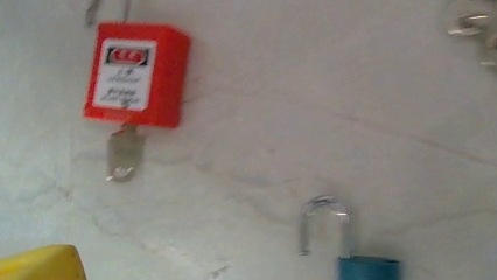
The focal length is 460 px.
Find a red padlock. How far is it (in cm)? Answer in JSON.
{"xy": [136, 76], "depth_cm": 20.0}
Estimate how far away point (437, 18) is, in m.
0.19
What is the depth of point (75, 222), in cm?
22.4
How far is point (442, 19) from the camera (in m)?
0.19
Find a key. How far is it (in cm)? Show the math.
Position in the image: (124, 154)
Edges: (108, 152), (143, 154)
Apparent span = √((143 - 108)² + (154 - 152)²) = 35 px
Actual span ≈ 1.7 cm
Distance from the camera = focal length · actual span / apparent span = 460 · 1.7 / 35 = 22.3 cm
